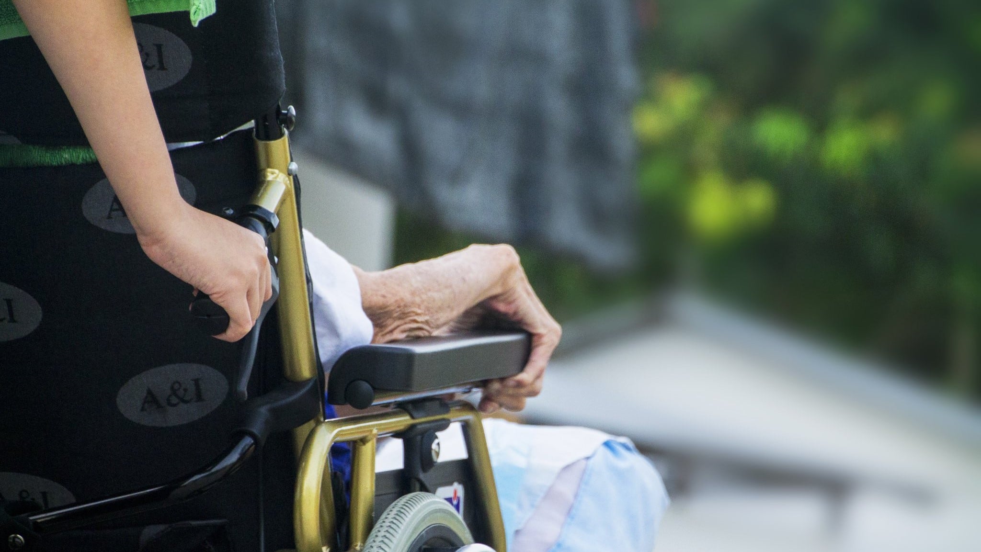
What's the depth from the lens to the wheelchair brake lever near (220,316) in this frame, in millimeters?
1061
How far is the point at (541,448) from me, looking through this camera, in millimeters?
1673
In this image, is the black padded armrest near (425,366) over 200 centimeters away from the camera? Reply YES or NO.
NO
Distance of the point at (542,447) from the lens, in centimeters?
167.8
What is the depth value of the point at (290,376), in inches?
48.5
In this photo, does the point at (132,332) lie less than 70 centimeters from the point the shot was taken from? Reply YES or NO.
NO
